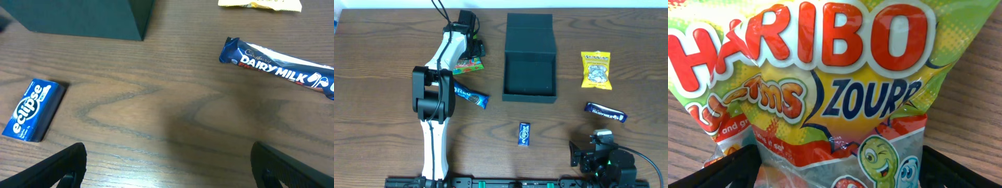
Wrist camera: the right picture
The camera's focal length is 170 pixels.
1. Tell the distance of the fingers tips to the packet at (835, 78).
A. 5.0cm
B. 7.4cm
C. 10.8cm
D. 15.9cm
A
